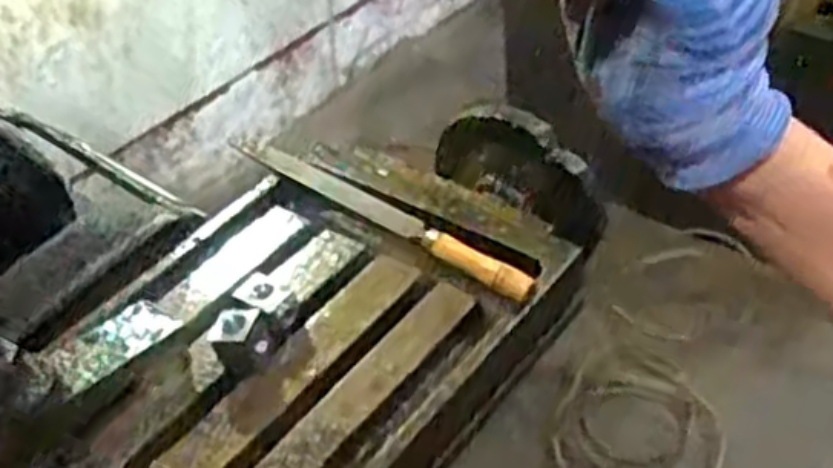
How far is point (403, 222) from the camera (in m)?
0.663
